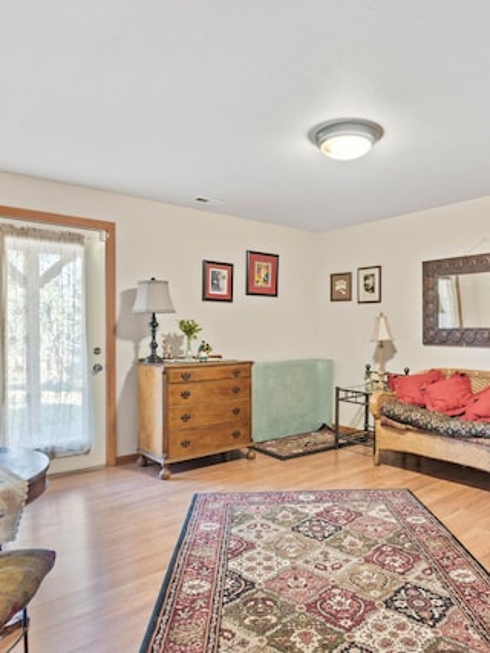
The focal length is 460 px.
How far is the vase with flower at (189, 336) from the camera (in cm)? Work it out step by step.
Opposite edges: (183, 318), (193, 355)
Physical size ≈ 36.4 cm
Size in the image = √((193 - 183)² + (355 - 318)²) = 38 px
Depth = focal length · physical size / size in the image = 460 · 36.4 / 38 = 440.6 cm
